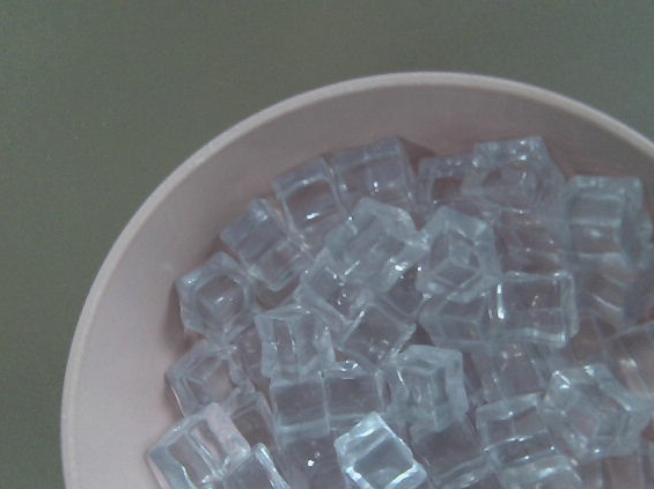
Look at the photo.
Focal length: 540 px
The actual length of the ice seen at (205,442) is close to three centimetres.
